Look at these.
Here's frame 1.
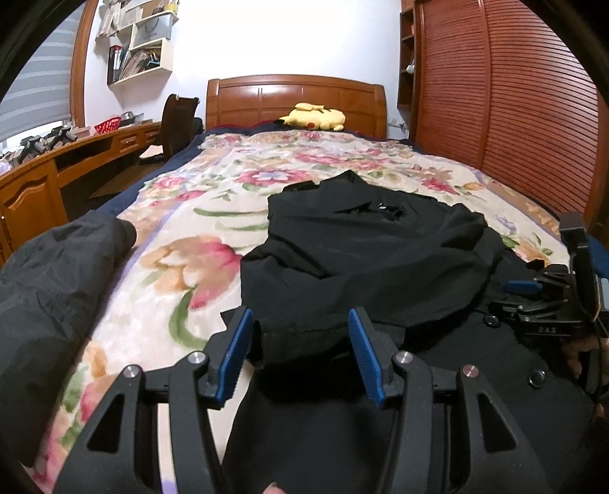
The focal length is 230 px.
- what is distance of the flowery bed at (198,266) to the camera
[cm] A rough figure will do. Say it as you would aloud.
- Twenty-eight centimetres
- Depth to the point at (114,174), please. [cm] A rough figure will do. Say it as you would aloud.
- One hundred six centimetres
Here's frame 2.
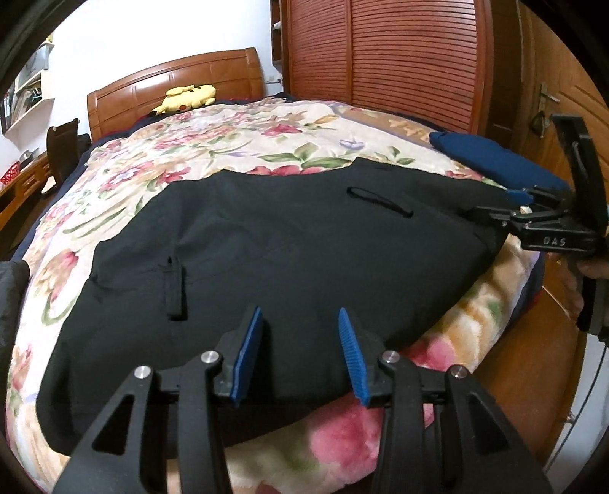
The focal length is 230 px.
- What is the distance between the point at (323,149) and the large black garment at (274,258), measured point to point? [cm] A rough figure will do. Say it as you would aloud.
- Forty-two centimetres
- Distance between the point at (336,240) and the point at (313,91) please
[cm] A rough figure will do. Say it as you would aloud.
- One hundred fifty-one centimetres
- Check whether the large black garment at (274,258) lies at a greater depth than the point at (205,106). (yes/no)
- No
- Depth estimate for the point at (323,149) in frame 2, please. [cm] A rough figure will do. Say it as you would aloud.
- Fifty-one centimetres
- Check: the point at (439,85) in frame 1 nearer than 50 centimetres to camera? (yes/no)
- No
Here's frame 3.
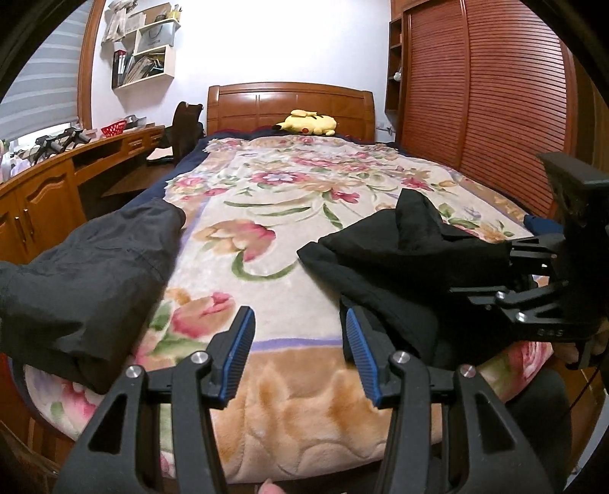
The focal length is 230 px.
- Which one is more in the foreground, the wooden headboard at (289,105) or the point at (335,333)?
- The point at (335,333)
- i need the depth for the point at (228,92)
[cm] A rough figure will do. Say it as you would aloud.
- One hundred fifty-eight centimetres
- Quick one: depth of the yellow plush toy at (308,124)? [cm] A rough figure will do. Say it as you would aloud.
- One hundred sixty-one centimetres
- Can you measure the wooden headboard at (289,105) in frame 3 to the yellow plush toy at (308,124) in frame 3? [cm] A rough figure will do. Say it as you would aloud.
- Thirty-two centimetres
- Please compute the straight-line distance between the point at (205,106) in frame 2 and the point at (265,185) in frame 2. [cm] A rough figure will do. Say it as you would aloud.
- One hundred fifty-four centimetres
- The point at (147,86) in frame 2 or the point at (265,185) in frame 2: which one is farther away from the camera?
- The point at (147,86) in frame 2
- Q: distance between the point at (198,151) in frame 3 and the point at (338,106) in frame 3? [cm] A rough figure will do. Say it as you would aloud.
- One hundred twenty-seven centimetres
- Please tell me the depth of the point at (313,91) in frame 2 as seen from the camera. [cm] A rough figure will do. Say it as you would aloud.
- One hundred twenty-seven centimetres
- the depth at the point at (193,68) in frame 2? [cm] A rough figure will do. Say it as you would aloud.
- One hundred twenty-seven centimetres
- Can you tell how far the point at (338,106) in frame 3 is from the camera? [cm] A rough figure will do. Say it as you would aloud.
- One hundred seventy-seven centimetres
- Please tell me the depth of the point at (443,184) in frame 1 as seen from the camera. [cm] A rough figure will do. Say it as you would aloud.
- Sixty-eight centimetres
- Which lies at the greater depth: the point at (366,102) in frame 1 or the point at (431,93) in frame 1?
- The point at (366,102) in frame 1
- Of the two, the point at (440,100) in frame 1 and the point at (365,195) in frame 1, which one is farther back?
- The point at (440,100) in frame 1
